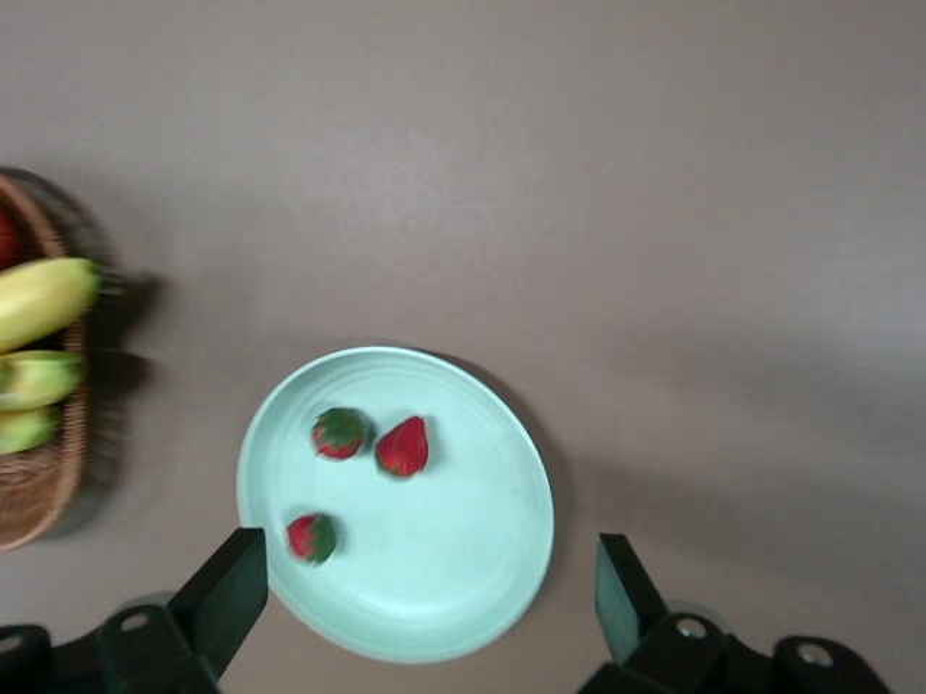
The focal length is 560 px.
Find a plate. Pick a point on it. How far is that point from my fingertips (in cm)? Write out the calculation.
Where the fingertips would meet: pixel (432, 565), depth: about 16.4 cm
Plate: pixel (478, 564), depth: about 34.9 cm
Ahead = object depth - fingertip depth = 34.9 - 16.4 = 18.5 cm
Right of the fingertips: about 1.7 cm
Down from the fingertips: about 7.0 cm
Distance = sqrt(ahead^2 + right^2 + down^2) = sqrt(18.5^2 + 1.7^2 + 7.0^2) = 19.9 cm
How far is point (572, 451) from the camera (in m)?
0.332
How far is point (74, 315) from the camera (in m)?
0.338
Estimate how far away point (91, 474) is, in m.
0.413
